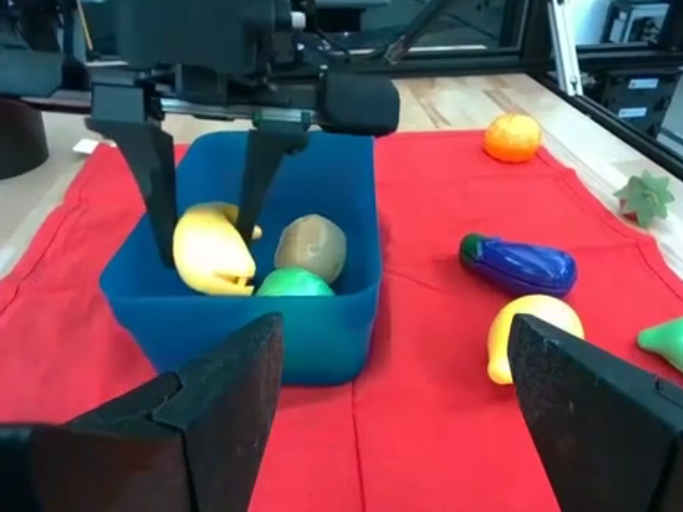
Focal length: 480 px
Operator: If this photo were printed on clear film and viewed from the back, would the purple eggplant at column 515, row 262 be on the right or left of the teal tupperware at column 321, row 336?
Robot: Left
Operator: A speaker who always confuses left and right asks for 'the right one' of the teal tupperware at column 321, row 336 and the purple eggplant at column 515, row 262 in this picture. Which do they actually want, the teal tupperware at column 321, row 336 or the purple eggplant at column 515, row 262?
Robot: The teal tupperware
